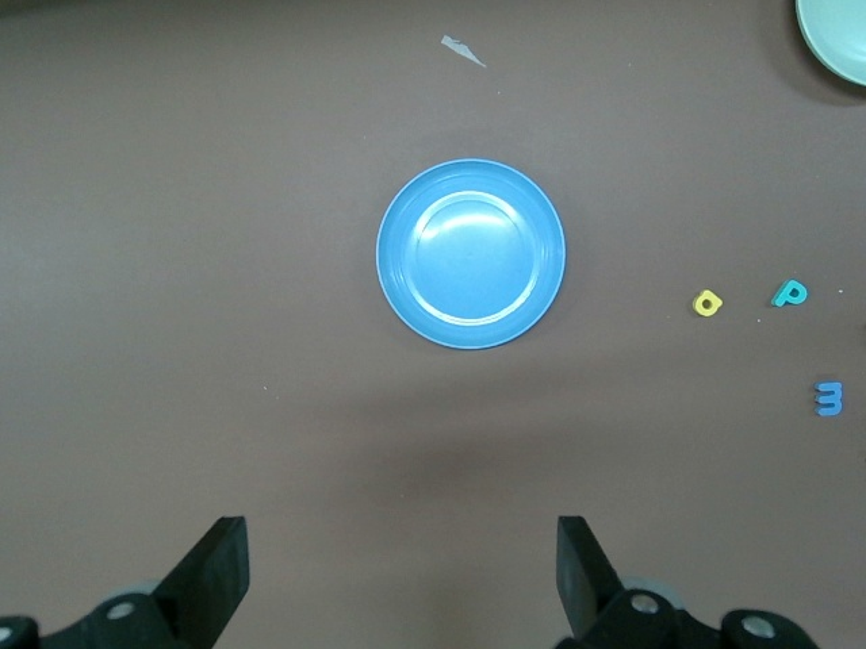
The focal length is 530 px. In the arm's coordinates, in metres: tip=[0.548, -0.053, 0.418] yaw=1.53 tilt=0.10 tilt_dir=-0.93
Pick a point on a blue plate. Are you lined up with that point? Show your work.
Blue plate: pixel (470, 249)
Where the gripper would land: (456, 331)
Error right in the image ~ 0.015 m
Error up in the image ~ 0.088 m
Image right, in the arm's axes = (cos(yaw), sin(yaw)) = (cos(1.53), sin(1.53)) = (0.041, 0.999)
Image up, in the arm's axes = (-sin(yaw), cos(yaw)) = (-0.999, 0.041)
Move = error right * image right + error up * image up = 0.015 * (0.041, 0.999) + 0.088 * (-0.999, 0.041) = (-0.087, 0.019) m
Target = tip + move = (0.548, -0.053) + (-0.087, 0.019) = (0.461, -0.034) m
Length of the move = sqrt((-0.087)**2 + 0.019**2) = 0.089 m
Lined up (within 0.02 m)? 0.089 >= 0.02, so no
